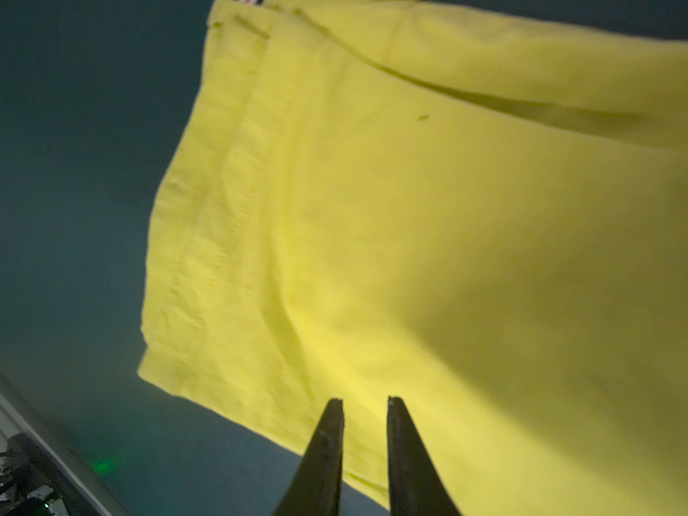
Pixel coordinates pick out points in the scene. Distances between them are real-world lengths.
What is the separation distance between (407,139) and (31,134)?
15.96 inches

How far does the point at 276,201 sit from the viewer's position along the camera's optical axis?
6.08 inches

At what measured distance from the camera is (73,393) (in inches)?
12.23

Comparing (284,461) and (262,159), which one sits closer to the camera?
(262,159)

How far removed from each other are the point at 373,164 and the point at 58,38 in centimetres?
36.4

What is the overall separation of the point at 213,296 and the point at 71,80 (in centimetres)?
27.9

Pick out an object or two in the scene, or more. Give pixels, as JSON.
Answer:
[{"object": "fabric", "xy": [474, 224]}]

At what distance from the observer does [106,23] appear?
261 mm

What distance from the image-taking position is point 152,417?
0.872 feet

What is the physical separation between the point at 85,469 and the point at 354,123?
41.6 cm

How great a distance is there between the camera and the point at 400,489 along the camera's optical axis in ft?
0.219

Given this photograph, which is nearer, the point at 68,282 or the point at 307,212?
the point at 307,212

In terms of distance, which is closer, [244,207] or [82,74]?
[244,207]

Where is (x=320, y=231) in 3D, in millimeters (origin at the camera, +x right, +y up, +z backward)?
(-11, 12, -144)

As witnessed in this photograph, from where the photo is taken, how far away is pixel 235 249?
0.541ft

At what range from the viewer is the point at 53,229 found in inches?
12.07

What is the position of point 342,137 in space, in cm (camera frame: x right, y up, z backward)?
(-0.1, 5.5, -14.1)

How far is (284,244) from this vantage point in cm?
15.3
